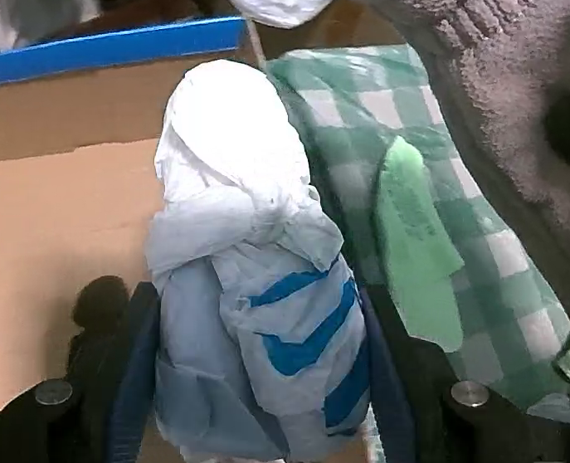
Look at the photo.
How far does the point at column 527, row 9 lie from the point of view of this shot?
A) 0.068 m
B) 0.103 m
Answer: B
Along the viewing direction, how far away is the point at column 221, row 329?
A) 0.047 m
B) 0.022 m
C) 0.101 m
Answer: C
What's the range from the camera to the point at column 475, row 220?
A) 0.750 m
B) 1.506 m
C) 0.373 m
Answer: C
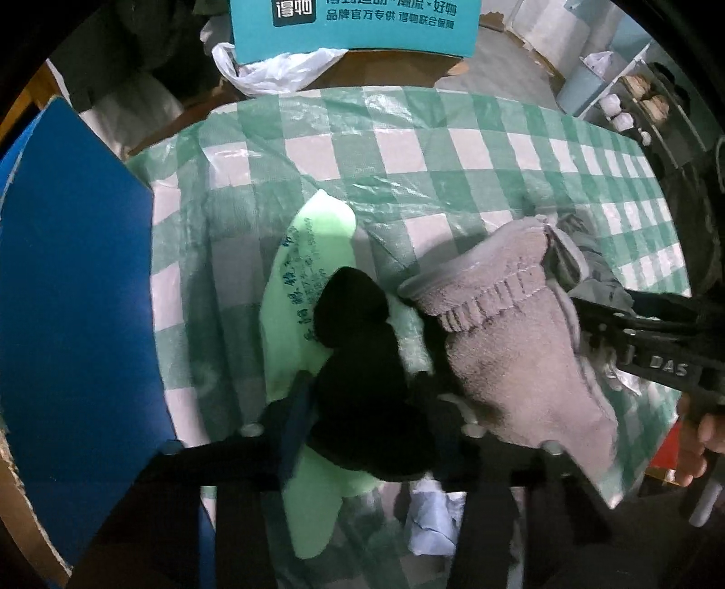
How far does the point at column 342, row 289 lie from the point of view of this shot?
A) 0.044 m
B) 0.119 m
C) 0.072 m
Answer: B
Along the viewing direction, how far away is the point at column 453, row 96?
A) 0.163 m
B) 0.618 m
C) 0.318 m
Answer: A
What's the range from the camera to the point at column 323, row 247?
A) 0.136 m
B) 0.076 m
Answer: A
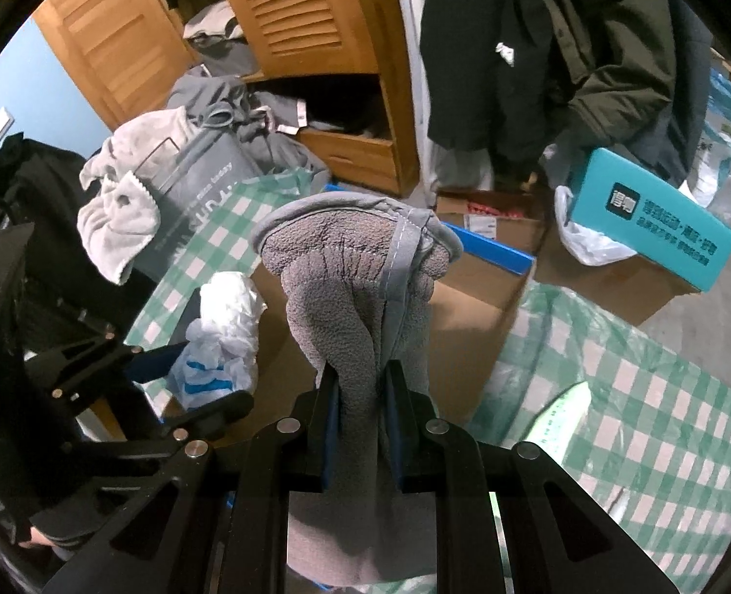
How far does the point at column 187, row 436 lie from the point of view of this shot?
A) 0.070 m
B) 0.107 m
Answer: B
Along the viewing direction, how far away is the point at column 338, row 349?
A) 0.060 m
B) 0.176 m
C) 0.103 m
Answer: C
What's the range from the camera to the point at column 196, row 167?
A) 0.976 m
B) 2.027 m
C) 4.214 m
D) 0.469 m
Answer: D
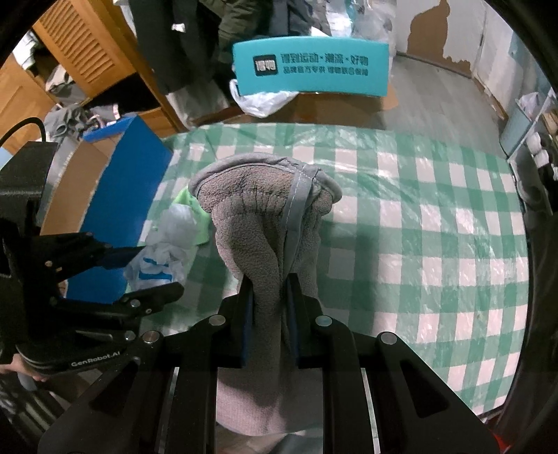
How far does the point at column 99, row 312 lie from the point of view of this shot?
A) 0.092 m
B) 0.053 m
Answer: A
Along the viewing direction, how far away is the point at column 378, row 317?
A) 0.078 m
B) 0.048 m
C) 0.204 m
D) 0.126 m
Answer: C
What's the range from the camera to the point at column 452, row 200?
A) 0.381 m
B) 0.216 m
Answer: B
